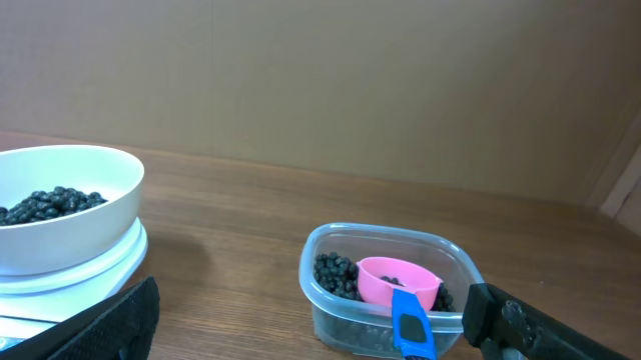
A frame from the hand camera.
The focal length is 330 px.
fingertip-to-pink scoop distance: 0.257 m
the scale located at column 45, row 298 forward separation from fingertips along the tool axis: 0.132 m
claw alignment to the scale located at column 45, row 298: 0.230 m to the left and 0.134 m down
the white bowl located at column 45, row 246 offset from gripper (L/R): 0.213 m to the left
